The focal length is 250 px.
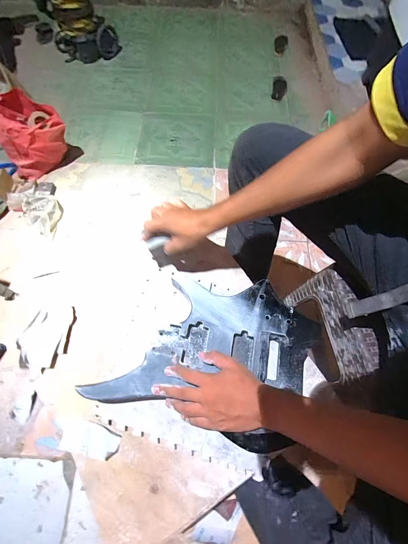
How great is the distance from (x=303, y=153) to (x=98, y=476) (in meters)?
0.585

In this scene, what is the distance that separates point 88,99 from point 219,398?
1.711 m

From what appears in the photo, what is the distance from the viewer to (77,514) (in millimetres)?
681

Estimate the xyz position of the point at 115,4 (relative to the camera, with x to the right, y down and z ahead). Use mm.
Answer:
(-587, -1757, 1691)

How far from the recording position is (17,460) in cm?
71.6

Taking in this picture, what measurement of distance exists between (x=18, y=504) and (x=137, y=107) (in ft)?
5.632

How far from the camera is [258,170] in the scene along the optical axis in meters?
0.484

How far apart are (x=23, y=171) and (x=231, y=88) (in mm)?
1185

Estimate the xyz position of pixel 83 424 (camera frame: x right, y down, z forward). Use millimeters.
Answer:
(-209, 264, 426)

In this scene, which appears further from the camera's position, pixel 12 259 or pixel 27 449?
pixel 12 259

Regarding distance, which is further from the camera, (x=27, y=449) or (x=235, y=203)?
(x=27, y=449)

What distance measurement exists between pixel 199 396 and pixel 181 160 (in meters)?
1.149

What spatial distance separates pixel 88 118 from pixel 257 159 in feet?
4.184

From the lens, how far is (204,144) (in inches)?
51.70

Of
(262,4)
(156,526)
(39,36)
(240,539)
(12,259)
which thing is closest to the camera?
(156,526)

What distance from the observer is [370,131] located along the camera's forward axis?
12.16 inches

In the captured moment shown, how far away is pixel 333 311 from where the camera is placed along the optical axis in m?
0.526

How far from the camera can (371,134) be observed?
1.013 feet

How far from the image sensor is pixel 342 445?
0.899 ft

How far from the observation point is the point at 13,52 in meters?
1.551

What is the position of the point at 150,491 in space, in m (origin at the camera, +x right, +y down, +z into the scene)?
(-0.087, 0.354, 0.399)

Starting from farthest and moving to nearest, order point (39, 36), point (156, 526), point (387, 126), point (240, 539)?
point (39, 36)
point (240, 539)
point (156, 526)
point (387, 126)

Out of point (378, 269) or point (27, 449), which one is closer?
point (378, 269)
